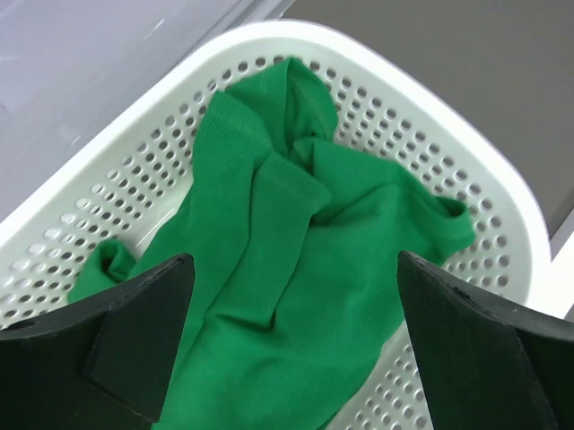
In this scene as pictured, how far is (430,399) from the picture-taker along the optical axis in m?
0.11

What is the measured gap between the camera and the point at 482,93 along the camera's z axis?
0.993 ft

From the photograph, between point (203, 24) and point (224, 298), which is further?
point (203, 24)

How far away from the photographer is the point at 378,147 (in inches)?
9.75

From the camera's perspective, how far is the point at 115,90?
297mm

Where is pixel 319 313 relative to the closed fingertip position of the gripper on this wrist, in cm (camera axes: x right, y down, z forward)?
(1.6, 4.0, 6.1)

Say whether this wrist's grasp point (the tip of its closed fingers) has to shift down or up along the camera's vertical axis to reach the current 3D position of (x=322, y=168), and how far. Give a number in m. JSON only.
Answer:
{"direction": "up", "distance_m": 0.050}

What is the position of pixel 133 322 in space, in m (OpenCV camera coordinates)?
(-0.044, 0.030, 0.096)

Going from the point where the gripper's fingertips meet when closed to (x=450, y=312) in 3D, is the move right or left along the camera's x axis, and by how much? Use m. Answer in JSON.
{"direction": "right", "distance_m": 0.043}

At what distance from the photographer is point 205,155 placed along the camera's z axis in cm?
22.7

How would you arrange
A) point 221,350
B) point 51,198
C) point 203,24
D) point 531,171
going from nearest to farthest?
point 51,198 → point 221,350 → point 531,171 → point 203,24

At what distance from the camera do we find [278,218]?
0.22m

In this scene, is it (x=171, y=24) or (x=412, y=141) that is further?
(x=171, y=24)

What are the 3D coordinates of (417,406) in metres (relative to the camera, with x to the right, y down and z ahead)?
(0.070, 0.107, 0.194)

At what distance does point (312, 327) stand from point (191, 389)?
0.09 meters

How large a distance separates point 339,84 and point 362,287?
0.13 metres

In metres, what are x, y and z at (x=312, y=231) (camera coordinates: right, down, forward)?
(0.013, 0.010, 0.218)

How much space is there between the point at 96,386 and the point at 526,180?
324 mm

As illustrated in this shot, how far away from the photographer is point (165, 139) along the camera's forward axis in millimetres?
228

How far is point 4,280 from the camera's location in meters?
0.20

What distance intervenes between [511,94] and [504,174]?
15.4 cm

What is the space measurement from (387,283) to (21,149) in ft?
0.93

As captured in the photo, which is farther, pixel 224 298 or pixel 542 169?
pixel 542 169

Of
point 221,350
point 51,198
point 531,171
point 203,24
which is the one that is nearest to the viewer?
point 51,198

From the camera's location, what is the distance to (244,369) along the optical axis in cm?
21.4

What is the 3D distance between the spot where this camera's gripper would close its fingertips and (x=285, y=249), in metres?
0.07
